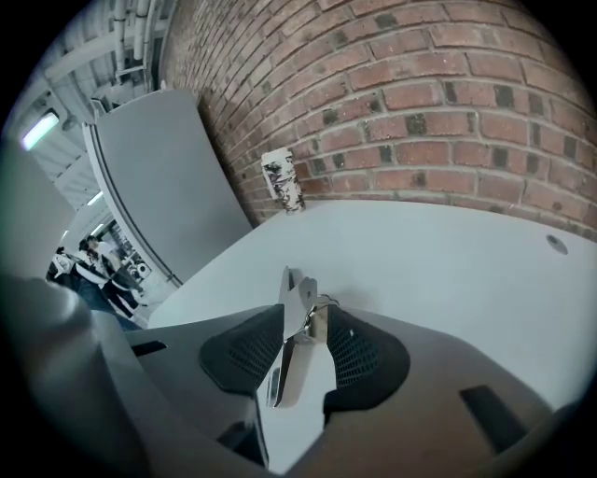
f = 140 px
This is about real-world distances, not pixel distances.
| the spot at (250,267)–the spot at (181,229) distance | 52.7 centimeters |
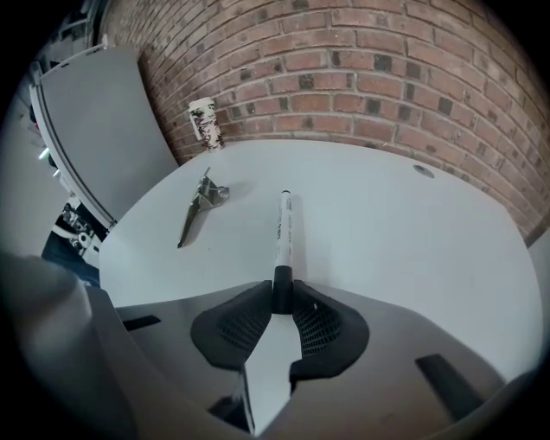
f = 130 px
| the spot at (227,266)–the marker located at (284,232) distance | 6.9 centimeters |
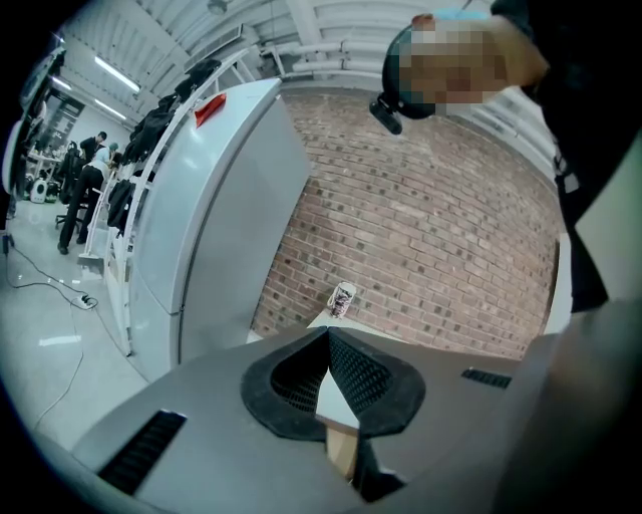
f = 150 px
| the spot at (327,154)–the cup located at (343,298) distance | 90.7 centimeters |
